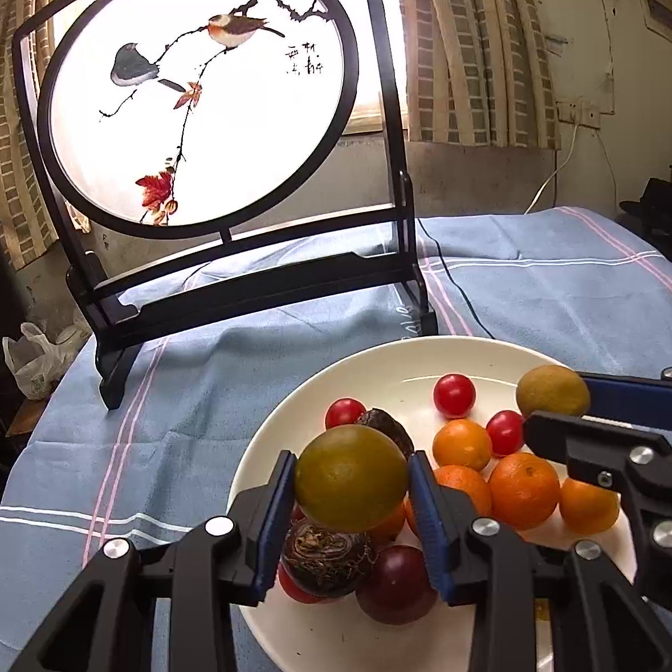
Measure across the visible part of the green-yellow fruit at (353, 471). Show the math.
Real size ≈ 3.7 cm
Opposite edges: (343, 533), (361, 425)
Size in pixels = √((361 - 343)² + (533 - 425)²) = 109 px
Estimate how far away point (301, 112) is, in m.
0.24
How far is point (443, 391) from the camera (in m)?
0.23
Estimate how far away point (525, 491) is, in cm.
15.7
